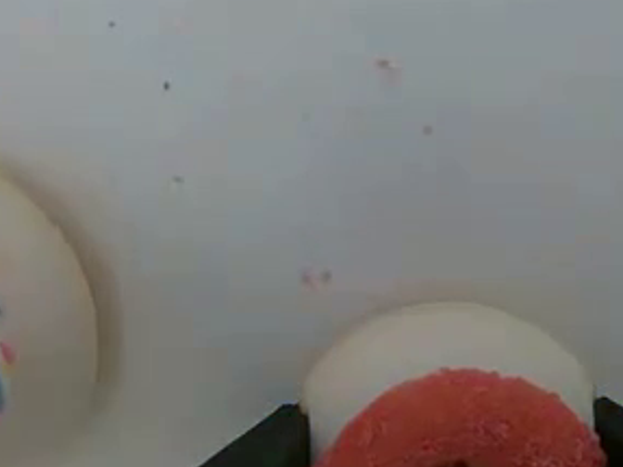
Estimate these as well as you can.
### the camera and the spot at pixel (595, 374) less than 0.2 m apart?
Yes

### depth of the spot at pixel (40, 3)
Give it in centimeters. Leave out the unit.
10.3

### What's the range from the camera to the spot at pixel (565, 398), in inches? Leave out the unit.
3.3

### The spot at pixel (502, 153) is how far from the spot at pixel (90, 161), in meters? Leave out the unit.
0.059

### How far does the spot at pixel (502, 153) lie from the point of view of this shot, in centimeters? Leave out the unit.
10.0

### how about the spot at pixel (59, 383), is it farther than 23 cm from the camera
No

